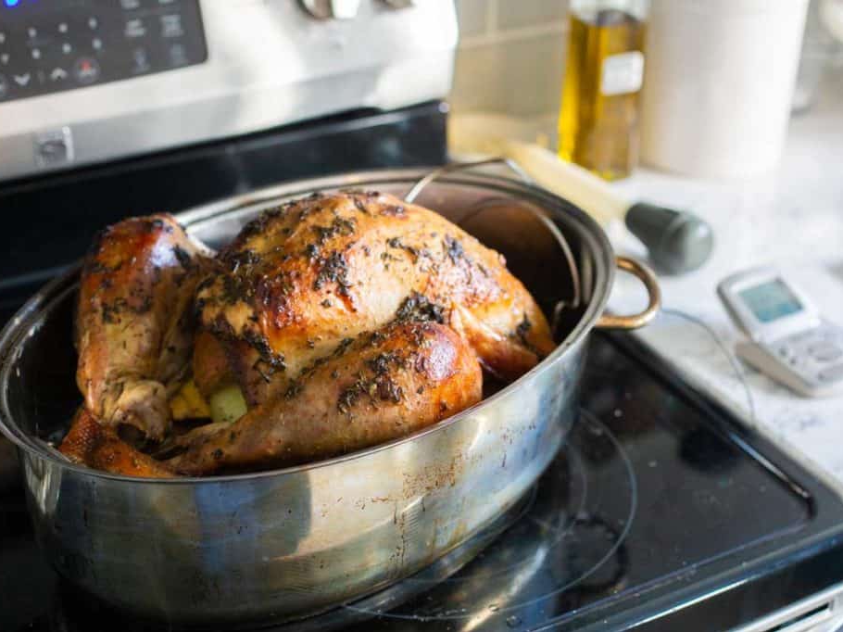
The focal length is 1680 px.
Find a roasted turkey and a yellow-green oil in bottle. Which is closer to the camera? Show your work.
Roasted turkey: at (290, 336), depth ≈ 115.6 cm
Yellow-green oil in bottle: at (602, 88), depth ≈ 167.3 cm
Compare the depths: 115.6 < 167.3
Closer to the camera: roasted turkey
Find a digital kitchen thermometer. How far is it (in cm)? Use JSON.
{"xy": [788, 334], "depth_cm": 140.7}
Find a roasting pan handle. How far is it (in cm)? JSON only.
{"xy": [650, 292], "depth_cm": 125.7}
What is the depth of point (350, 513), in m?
1.09
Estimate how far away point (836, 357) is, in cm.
138.5
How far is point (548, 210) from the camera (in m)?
1.33
